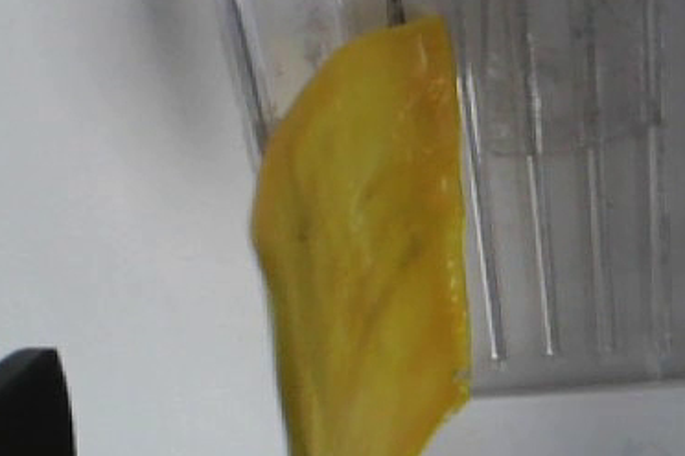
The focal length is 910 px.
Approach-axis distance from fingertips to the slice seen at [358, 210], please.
35 mm.
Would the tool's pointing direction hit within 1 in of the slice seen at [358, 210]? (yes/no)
Yes.
